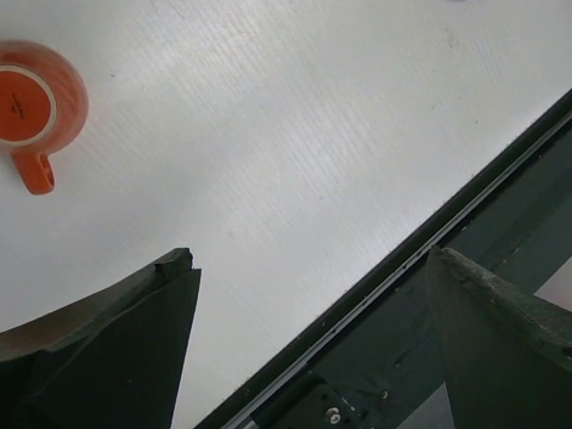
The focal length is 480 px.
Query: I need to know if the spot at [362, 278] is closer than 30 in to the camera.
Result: Yes.
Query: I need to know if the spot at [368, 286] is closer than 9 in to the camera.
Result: No.
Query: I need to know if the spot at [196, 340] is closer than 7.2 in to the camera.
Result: No.
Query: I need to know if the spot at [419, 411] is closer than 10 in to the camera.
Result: No.
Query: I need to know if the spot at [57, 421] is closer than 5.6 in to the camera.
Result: Yes.
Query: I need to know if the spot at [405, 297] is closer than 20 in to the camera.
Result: Yes.
